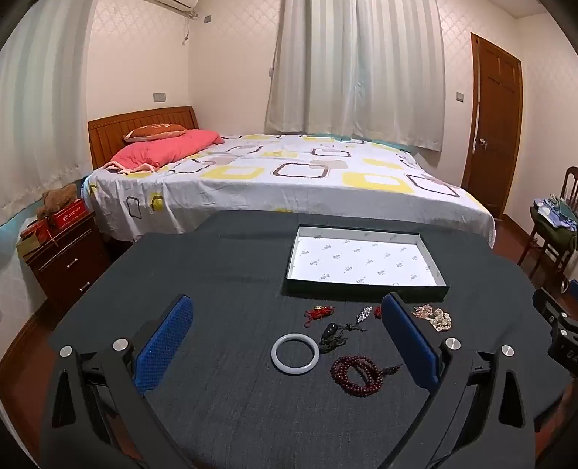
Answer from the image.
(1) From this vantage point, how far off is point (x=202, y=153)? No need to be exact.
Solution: ~134 centimetres
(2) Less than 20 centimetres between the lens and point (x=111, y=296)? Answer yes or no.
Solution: No
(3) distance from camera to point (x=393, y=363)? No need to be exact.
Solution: ~28 centimetres
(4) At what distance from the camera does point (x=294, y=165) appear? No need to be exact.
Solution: ~99 centimetres
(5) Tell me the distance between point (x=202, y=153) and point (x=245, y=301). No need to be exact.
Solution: ~125 centimetres
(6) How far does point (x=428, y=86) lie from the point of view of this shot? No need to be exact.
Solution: ~144 centimetres
